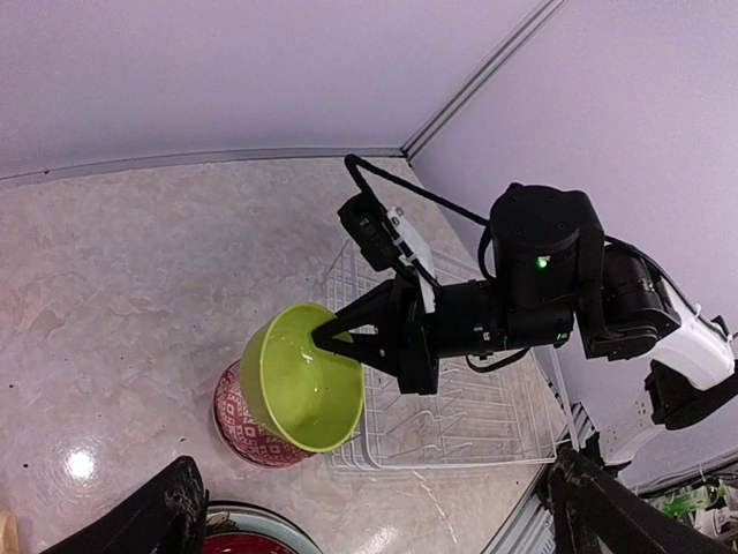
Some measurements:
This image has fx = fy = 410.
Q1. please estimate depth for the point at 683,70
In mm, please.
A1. around 532mm

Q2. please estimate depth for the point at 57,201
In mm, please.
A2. around 393mm

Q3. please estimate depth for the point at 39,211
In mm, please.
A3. around 373mm

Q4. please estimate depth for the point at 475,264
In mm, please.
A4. around 865mm

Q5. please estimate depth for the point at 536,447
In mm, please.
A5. around 667mm

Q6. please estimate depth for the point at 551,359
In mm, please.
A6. around 851mm

